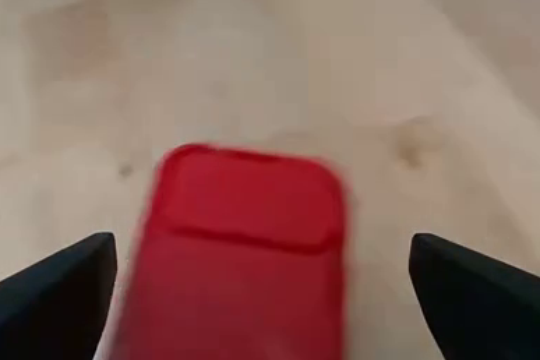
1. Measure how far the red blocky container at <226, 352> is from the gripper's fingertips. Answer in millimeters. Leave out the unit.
29
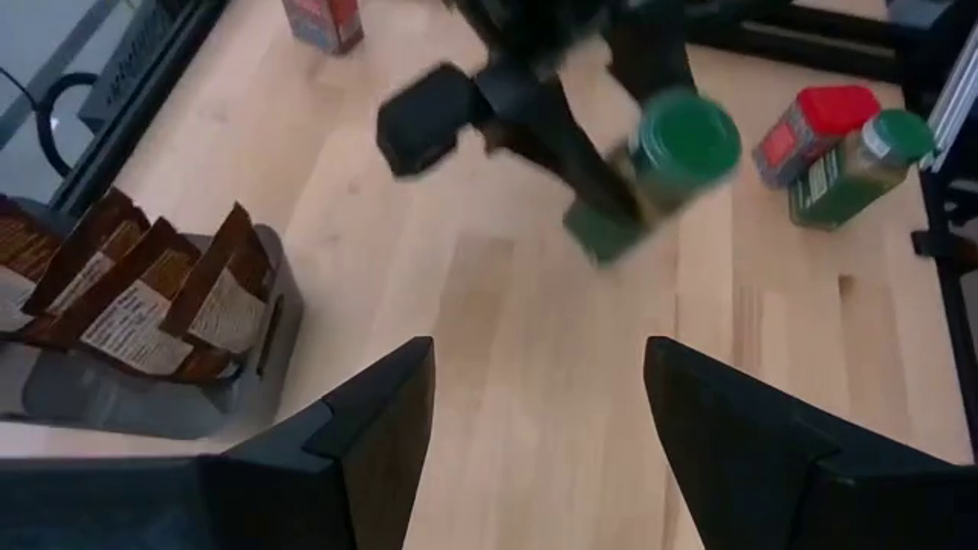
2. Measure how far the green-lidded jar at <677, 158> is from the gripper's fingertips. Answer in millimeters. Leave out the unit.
124
